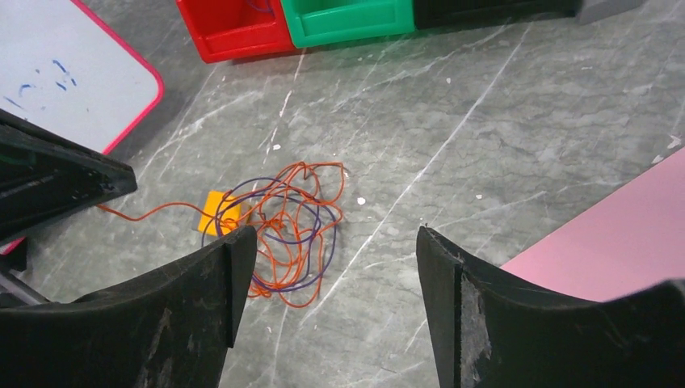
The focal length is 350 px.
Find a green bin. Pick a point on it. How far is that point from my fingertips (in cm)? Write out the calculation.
Where the fingertips would meet: pixel (335, 236), depth ≈ 14.9 cm
Green bin: pixel (326, 22), depth ≈ 32.4 cm
Forward = object depth - fingertip depth = 32.4 - 14.9 = 17.5 cm
Right of the fingertips ≈ -1.5 cm
Down from the fingertips ≈ -17.6 cm
Distance = √(forward² + right² + down²) = √(17.5² + (-1.5)² + (-17.6)²) = 24.9 cm
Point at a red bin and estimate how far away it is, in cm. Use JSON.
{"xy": [222, 26], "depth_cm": 40.6}
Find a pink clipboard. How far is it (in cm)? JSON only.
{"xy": [615, 252], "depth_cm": 23.2}
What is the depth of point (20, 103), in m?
0.375
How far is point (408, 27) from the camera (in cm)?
30.4
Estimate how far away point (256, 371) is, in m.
0.308
